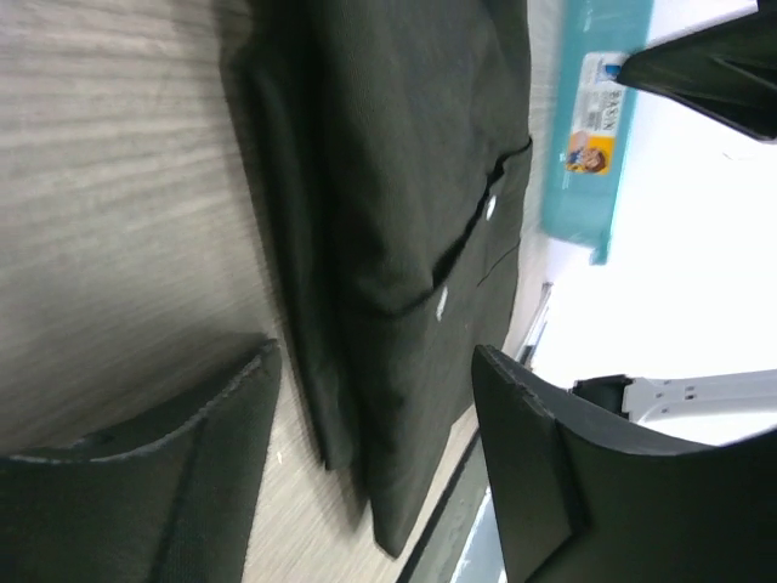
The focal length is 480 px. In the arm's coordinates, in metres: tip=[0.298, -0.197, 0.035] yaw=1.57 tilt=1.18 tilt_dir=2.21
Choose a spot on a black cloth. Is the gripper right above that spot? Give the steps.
Black cloth: pixel (395, 100)
Where the gripper would land: (357, 348)
Error right in the image: about -0.005 m, after correcting for the viewing angle (in raw pixels, the point is right of the landing spot)
Error up in the image: about 0.073 m
Image right, in the arm's axes = (cos(yaw), sin(yaw)) = (cos(1.57), sin(1.57)) = (0.001, 1.000)
Image up, in the arm's axes = (-sin(yaw), cos(yaw)) = (-1.000, 0.001)
Move = error right * image right + error up * image up = -0.005 * (0.001, 1.000) + 0.073 * (-1.000, 0.001) = (-0.073, -0.005) m
New position = tip + move = (0.298, -0.197) + (-0.073, -0.005) = (0.225, -0.202) m
Distance to move = sqrt((-0.073)^2 + (-0.005)^2) = 0.073 m
Lined up (within 0.02 m)? 0.073 >= 0.02, so no
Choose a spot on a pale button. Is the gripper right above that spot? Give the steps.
Pale button: pixel (443, 298)
Where the gripper would land: (357, 348)
Error right in the image: about 0.044 m
Error up in the image: about 0.006 m
Image right, in the arm's axes = (cos(yaw), sin(yaw)) = (cos(1.57), sin(1.57)) = (0.001, 1.000)
Image up, in the arm's axes = (-sin(yaw), cos(yaw)) = (-1.000, 0.001)
Move = error right * image right + error up * image up = 0.044 * (0.001, 1.000) + 0.006 * (-1.000, 0.001) = (-0.006, 0.044) m
New position = tip + move = (0.298, -0.197) + (-0.006, 0.044) = (0.292, -0.153) m
Distance to move = sqrt((-0.006)^2 + 0.044^2) = 0.044 m
Lined up (within 0.02 m)? 0.044 >= 0.02, so no
